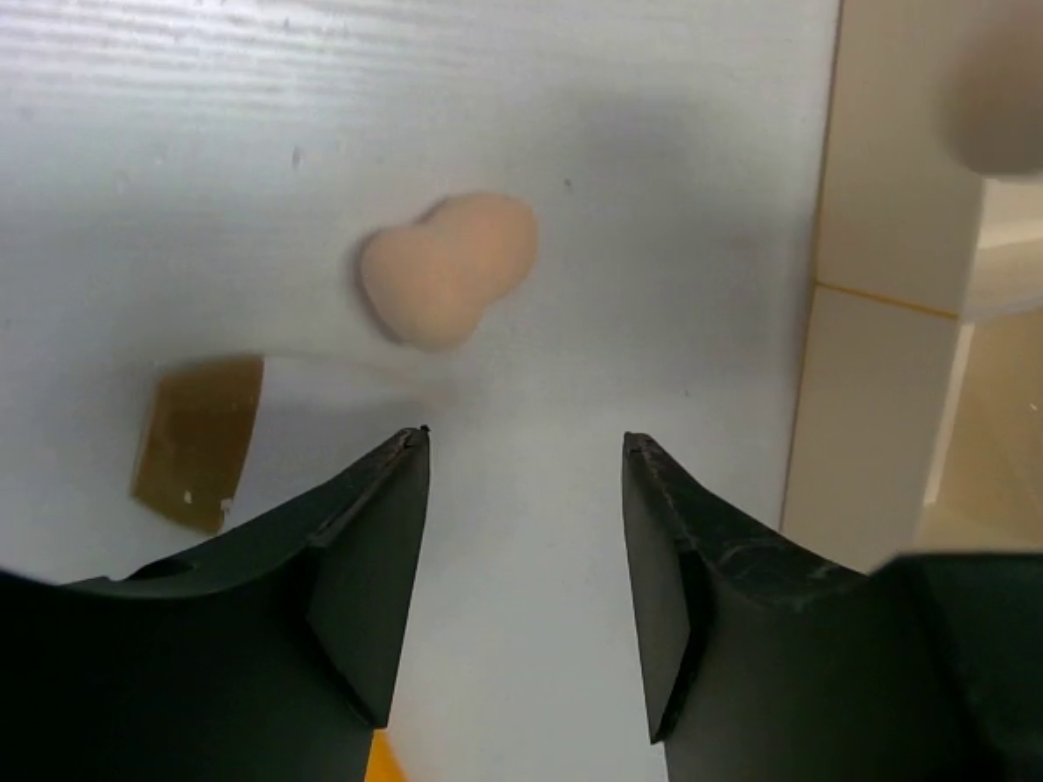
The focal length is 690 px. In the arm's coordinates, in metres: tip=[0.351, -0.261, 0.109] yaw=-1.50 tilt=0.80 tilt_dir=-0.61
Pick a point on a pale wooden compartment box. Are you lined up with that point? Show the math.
Pale wooden compartment box: pixel (912, 291)
Spot straight below the gripper: (380, 351)
Error right in the image ≈ 0.195 m
Error up in the image ≈ 0.010 m
Image right, in the arm's axes = (cos(yaw), sin(yaw)) = (cos(-1.50), sin(-1.50)) = (0.071, -0.997)
Image up, in the arm's axes = (-sin(yaw), cos(yaw)) = (0.997, 0.071)
Move = error right * image right + error up * image up = 0.195 * (0.071, -0.997) + 0.010 * (0.997, 0.071) = (0.024, -0.194) m
Goal = tip + move = (0.351, -0.261) + (0.024, -0.194) = (0.375, -0.455) m
Distance to move = sqrt(0.024^2 + (-0.194)^2) = 0.195 m
Lined up (within 0.02 m)? 0.195 >= 0.02, so no
